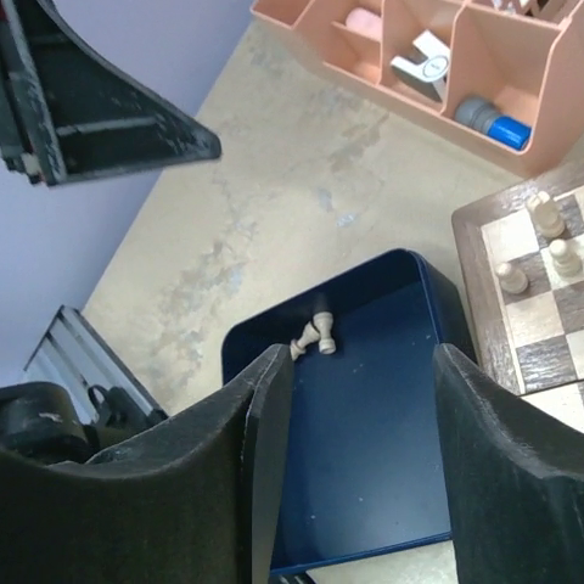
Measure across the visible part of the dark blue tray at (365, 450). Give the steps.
True span ~ 19.2 cm
Opposite edges: (327, 283), (396, 550)
Span in the image = sqrt((396 - 327)**2 + (550 - 283)**2) = 276 px
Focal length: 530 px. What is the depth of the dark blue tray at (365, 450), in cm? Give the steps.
Distance = focal length * true span / span in the image = 530 * 19.2 / 276 = 36.9 cm
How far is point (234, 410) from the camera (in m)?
0.095
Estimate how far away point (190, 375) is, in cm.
52.1
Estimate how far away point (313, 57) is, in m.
0.503
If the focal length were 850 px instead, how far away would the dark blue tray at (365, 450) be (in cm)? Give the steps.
Distance = focal length * true span / span in the image = 850 * 19.2 / 276 = 59.1 cm
